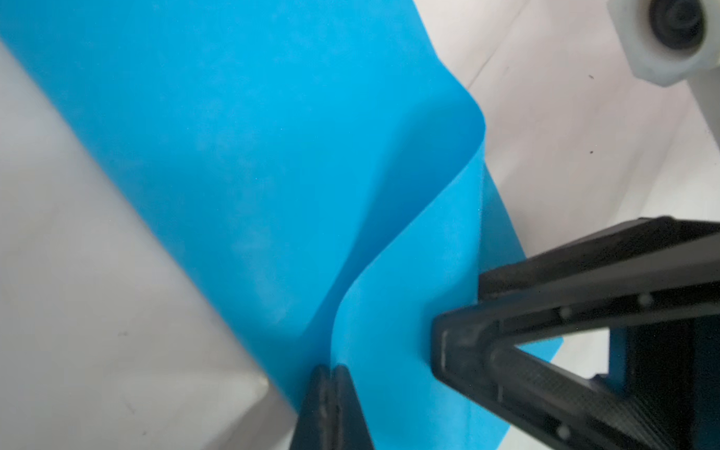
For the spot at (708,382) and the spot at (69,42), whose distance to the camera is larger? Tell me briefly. The spot at (708,382).
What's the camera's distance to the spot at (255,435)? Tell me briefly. Depth: 9.6 cm.
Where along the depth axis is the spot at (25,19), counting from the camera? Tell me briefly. The camera is 5.6 cm from the spot at (25,19).
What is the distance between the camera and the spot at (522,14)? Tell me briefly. Its depth is about 13.2 cm.
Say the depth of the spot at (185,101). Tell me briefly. Close to 7.1 cm.
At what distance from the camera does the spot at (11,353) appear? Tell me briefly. 6.4 cm or so.
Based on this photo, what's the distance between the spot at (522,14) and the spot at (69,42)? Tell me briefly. About 14.4 cm, straight-line.
